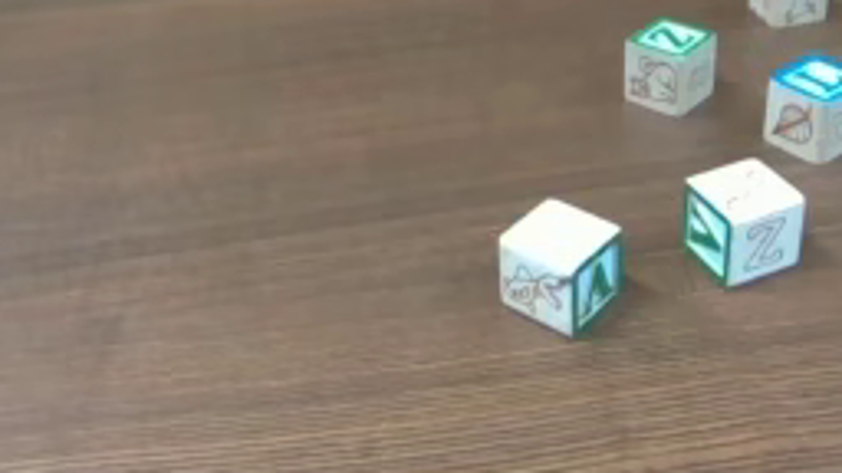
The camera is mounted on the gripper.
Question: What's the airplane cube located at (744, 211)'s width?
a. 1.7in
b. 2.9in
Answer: a

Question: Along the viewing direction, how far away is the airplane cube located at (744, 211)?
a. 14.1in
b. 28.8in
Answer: a

